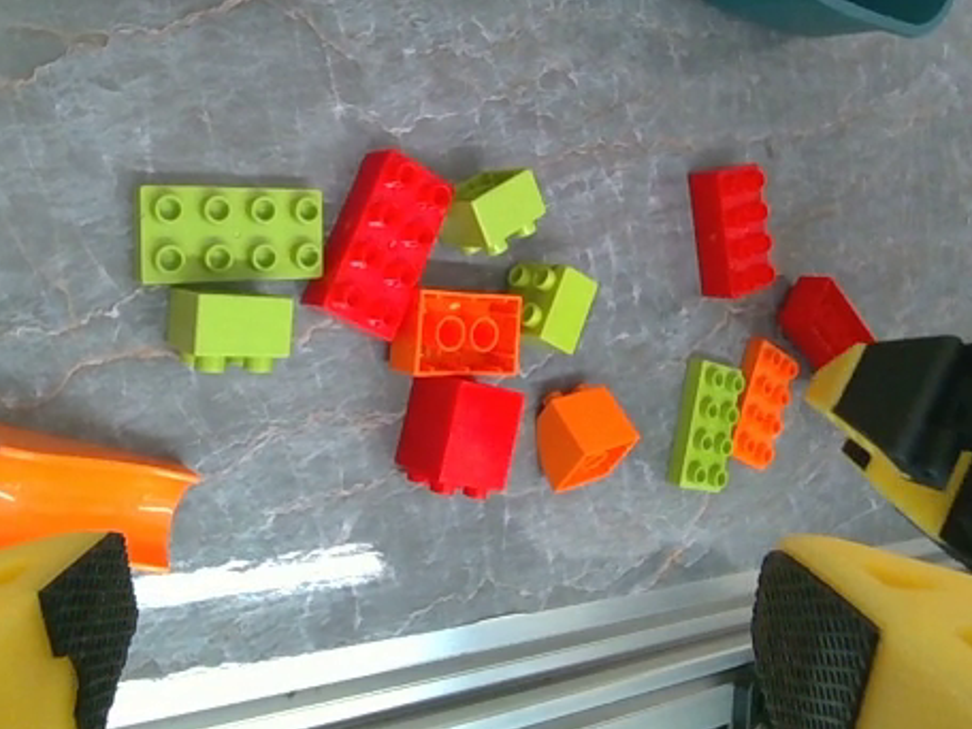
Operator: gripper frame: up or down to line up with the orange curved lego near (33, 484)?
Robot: Move down.
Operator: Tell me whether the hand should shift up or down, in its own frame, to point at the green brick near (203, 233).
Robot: Go down.
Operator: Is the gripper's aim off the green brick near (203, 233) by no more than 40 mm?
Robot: No.
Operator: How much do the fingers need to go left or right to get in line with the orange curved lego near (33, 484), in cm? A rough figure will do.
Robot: 11 cm to the left or so.
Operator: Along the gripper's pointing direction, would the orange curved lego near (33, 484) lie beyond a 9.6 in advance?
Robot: No.
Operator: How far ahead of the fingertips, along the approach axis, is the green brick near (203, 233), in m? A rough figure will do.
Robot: It's 0.18 m.
